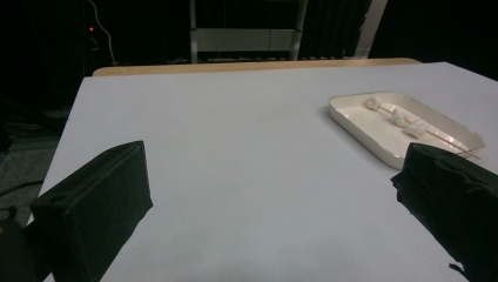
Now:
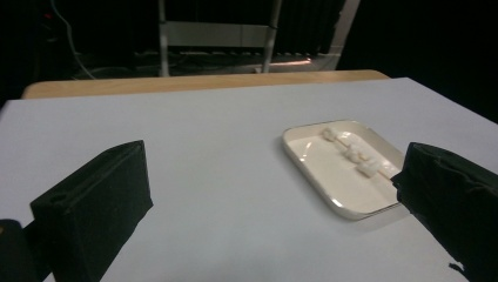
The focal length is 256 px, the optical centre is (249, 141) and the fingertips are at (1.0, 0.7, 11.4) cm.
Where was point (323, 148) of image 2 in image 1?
[369, 115]
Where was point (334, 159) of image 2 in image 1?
[381, 124]
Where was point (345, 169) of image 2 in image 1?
[394, 132]
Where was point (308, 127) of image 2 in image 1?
[352, 96]
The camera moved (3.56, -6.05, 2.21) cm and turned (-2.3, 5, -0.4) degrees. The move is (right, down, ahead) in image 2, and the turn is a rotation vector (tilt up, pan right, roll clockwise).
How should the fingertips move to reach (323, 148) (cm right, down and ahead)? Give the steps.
Match in image 1: (369, 115)
Lens distortion: small
With the camera's turn undone = (369, 115) rotated by (2.3, -5, 0.4) degrees = (343, 106)
Shift in y = 106 − 148 = -42 px
Pixels from centre = 106 − 141 = -35 px
Depth = (focal length × move down − pixels from centre × move ahead) ÷ shift = (256 × (-6.05) − (-35) × 2.21) ÷ (-42) = (-1548.8 − (-77.35)) ÷ (-42) = -1471.45 ÷ (-42) = 35.0 cm
Right of the camera = (x − centre x) × depth ÷ focal length = (323 − 249) × 35.0 ÷ 256 = 10.1 cm
Down from the camera = (y − centre y) × depth ÷ focal length = (148 − 141) × 35.0 ÷ 256 = 1.0 cm
From the fingertips = (right, down, depth) − fingertips = (10.1, 1.0, 35.0) − (1.0, 0.7, 11.4) = (9.1, 0.3, 23.6) cm
Would the fingertips close on that exact spot? no
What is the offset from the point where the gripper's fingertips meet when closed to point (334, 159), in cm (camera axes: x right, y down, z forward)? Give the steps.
Match in image 1: (381, 124)
Lens distortion: small
With the camera's turn undone = (381, 124) rotated by (2.3, -5, 0.4) degrees = (354, 115)
Shift in y = 115 − 159 = -44 px
Pixels from centre = 115 − 141 = -26 px
Depth = (focal length × move down − pixels from centre × move ahead) ÷ shift = (256 × (-6.05) − (-26) × 2.21) ÷ (-44) = (-1548.8 − (-57.46)) ÷ (-44) = -1491.34 ÷ (-44) = 33.9 cm
Right of the camera = (x − centre x) × depth ÷ focal length = (334 − 249) × 33.9 ÷ 256 = 11.3 cm
Down from the camera = (y − centre y) × depth ÷ focal length = (159 − 141) × 33.9 ÷ 256 = 2.4 cm
From the fingertips = (right, down, depth) − fingertips = (11.3, 2.4, 33.9) − (1.0, 0.7, 11.4) = (10.3, 1.7, 22.5) cm
Would the fingertips close on that exact spot? no
